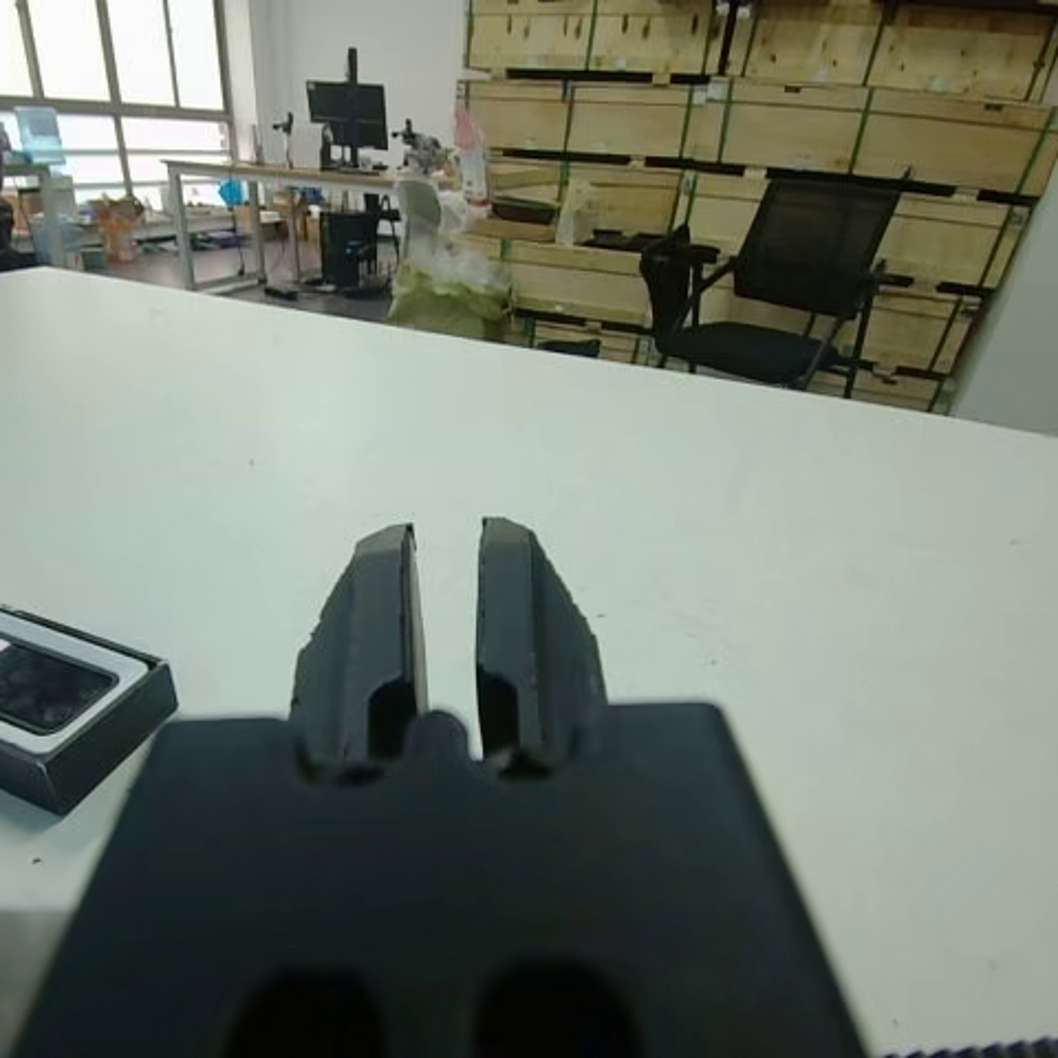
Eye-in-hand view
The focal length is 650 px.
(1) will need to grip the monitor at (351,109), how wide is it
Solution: 0.36 m
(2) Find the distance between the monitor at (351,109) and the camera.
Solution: 3.20 m
